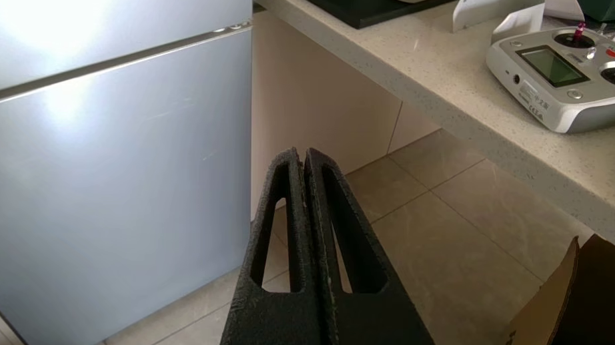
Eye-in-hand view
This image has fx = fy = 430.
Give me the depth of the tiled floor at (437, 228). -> The depth is 153.9 cm.
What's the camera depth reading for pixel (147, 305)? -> 113.2 cm.
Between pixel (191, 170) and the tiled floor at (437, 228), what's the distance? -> It comes to 95.1 cm.
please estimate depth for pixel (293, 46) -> I'd estimate 102.4 cm.
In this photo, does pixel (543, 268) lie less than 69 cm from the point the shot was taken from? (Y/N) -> N
